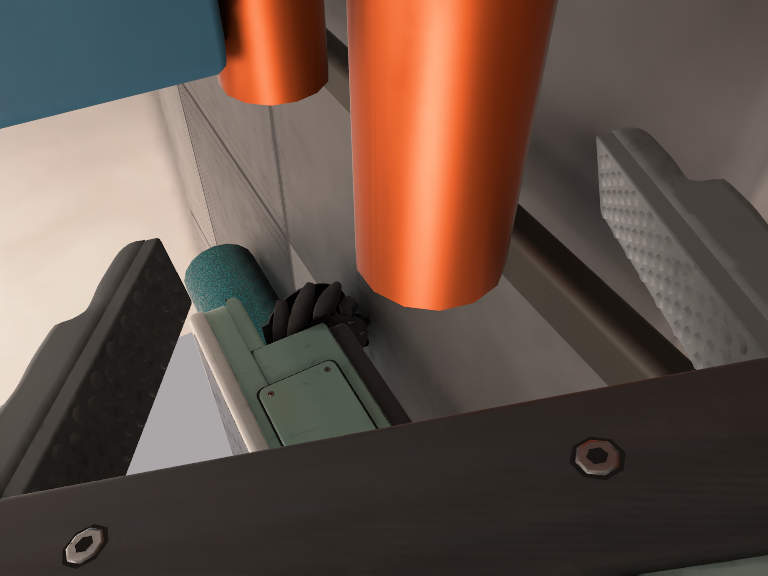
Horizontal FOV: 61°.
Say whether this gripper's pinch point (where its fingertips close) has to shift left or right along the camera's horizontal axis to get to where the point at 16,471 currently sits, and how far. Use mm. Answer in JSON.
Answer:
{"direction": "left", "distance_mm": 54}

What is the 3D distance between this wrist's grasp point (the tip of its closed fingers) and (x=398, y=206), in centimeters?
5.5

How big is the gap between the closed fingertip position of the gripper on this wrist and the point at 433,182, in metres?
0.049

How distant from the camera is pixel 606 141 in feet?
0.446

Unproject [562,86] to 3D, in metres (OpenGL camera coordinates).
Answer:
(0.078, 0.087, -0.281)

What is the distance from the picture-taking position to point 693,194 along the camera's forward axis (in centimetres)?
11.1

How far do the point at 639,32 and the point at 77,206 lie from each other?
4.843ft

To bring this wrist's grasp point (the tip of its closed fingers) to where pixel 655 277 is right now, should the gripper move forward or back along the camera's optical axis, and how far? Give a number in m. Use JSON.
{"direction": "back", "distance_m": 0.036}

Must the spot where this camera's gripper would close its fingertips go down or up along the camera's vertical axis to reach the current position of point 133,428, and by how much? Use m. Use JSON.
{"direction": "down", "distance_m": 0.042}

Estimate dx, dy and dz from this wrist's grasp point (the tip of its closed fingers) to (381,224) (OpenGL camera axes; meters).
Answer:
(0.000, 0.006, -0.064)

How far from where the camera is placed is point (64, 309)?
164.3 centimetres

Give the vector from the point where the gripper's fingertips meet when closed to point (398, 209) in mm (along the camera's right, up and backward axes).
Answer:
(6, 10, -55)

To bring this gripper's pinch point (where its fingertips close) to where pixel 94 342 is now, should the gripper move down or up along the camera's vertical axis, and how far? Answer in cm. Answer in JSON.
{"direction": "down", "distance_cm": 2.5}

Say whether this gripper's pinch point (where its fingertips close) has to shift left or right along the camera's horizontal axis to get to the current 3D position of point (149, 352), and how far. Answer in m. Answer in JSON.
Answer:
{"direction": "left", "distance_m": 0.048}

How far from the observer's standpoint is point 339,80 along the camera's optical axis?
1.241 feet

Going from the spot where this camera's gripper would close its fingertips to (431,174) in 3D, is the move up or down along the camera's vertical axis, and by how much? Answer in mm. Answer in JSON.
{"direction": "up", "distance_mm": 19}

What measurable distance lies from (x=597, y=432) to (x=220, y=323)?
0.542 meters

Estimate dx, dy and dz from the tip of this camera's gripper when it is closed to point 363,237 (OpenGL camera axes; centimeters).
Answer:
(-0.6, 0.3, -8.0)

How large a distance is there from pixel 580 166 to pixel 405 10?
154mm

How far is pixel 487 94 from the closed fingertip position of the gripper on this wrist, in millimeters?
53
